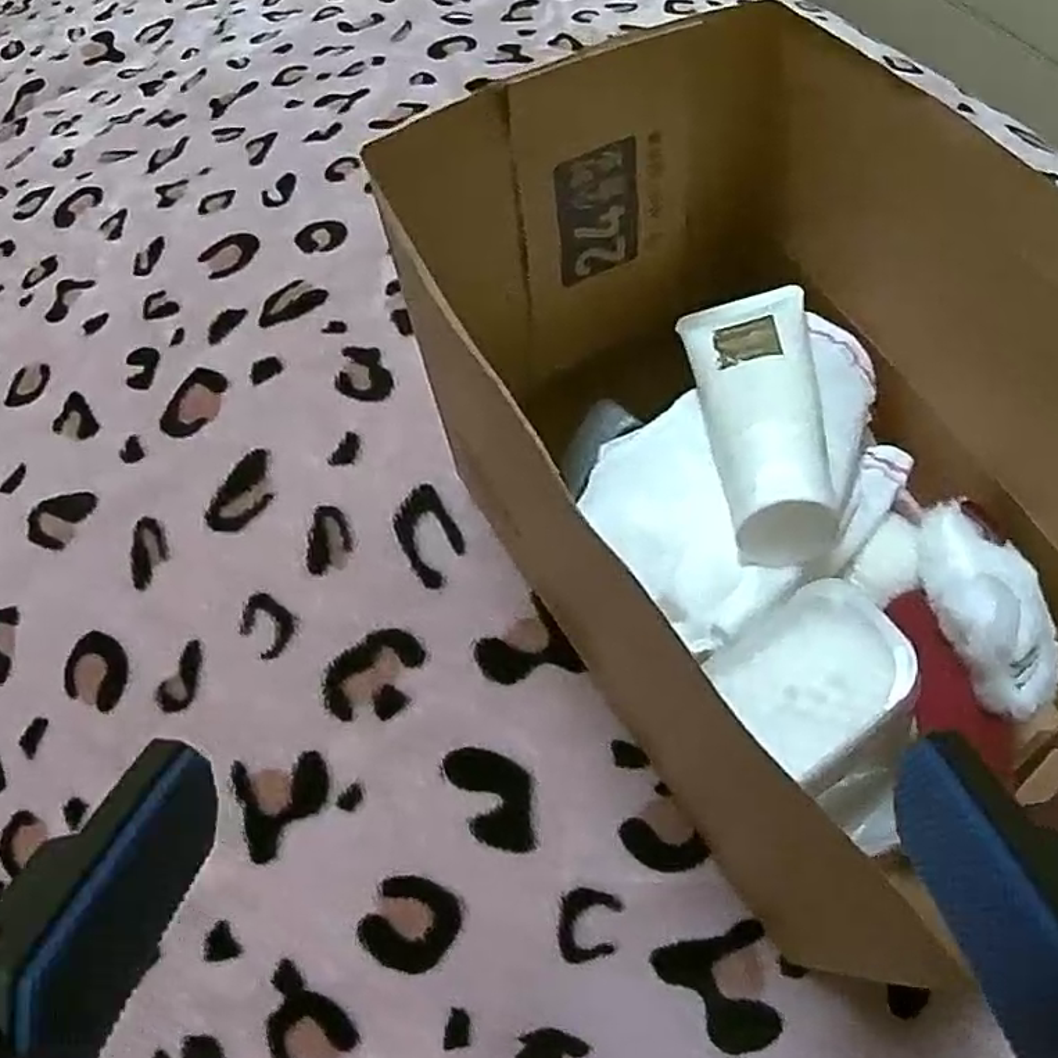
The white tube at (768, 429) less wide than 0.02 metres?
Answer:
Nope
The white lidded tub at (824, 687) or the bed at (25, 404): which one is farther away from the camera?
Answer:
The bed
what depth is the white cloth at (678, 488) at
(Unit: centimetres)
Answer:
24.0 centimetres
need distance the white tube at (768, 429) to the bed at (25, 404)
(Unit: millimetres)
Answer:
373 millimetres
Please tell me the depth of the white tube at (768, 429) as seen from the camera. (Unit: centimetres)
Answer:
23.0 centimetres
